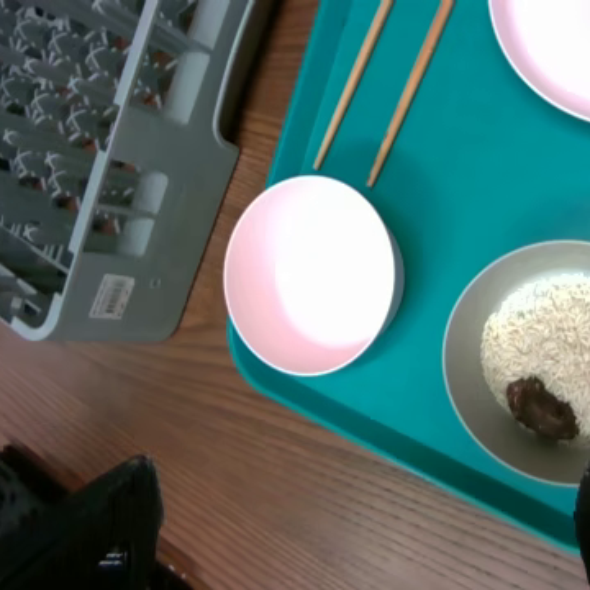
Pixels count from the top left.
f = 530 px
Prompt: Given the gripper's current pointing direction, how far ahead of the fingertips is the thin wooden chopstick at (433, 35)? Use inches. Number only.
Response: 11.7

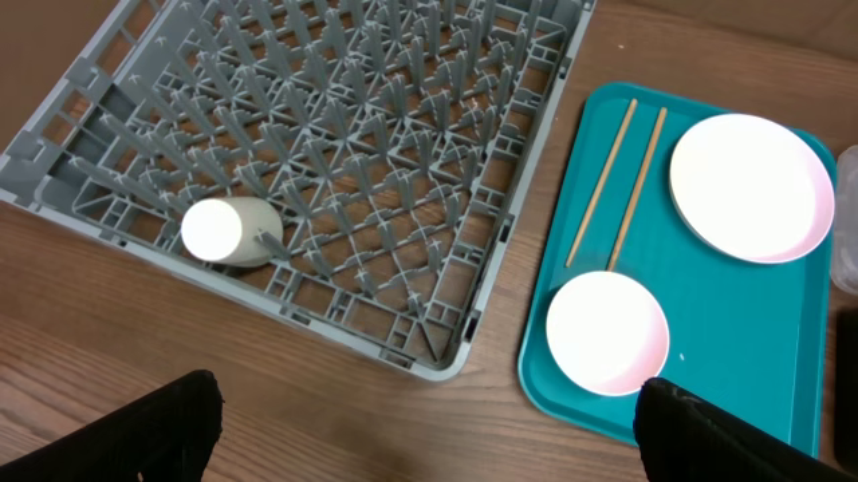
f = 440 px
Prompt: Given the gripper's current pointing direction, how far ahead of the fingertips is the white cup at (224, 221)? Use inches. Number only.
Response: 11.4

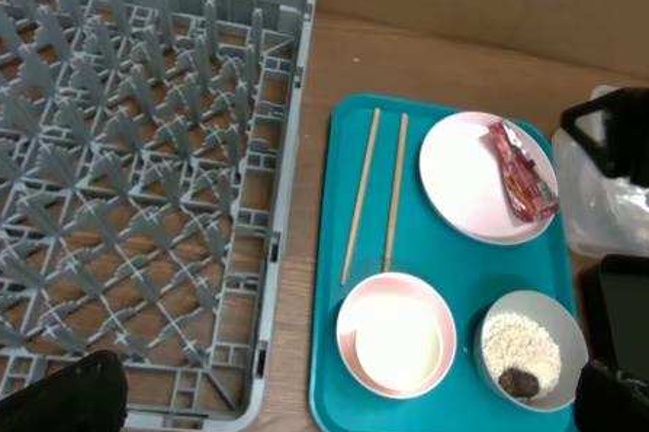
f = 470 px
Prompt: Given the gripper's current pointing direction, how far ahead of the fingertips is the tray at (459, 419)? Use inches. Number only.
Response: 10.6

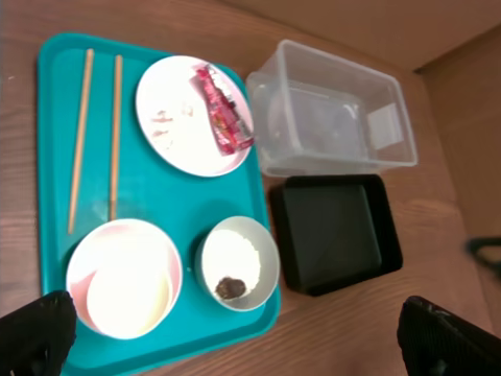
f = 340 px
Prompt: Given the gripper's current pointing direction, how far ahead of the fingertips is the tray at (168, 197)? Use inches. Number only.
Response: 13.0

